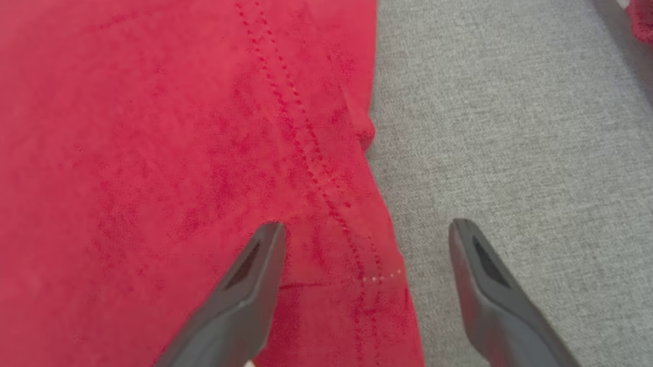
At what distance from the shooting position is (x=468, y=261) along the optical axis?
0.293 ft

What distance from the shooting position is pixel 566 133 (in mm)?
148

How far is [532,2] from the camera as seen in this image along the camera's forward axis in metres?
0.185

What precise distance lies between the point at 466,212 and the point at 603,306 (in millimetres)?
54

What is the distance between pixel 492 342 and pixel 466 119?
0.334 feet

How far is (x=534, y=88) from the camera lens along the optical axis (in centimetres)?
16.0

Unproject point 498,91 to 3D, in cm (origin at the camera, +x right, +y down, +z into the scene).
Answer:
(7.0, -3.8, 16.1)

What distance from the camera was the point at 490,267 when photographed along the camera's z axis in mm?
89

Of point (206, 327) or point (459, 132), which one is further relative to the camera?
point (459, 132)

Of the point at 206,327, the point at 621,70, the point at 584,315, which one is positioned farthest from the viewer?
the point at 621,70

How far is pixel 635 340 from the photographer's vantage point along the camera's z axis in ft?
0.368

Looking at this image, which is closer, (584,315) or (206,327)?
(206,327)

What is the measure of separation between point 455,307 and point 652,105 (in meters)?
0.118

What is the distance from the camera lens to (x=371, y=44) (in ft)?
0.565

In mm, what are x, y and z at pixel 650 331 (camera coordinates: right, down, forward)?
(103, 47, 113)

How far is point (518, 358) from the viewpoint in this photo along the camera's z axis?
0.066 metres

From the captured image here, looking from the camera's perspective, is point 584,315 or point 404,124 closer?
point 584,315

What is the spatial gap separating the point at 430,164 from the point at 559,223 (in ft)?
0.164

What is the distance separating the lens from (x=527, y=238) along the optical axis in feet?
0.431

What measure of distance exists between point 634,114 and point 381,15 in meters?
0.115

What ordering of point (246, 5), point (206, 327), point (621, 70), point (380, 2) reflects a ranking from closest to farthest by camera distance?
point (206, 327) < point (246, 5) < point (621, 70) < point (380, 2)

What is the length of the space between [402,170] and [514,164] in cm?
4.2

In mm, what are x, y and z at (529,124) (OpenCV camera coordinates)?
(78, -23, 152)
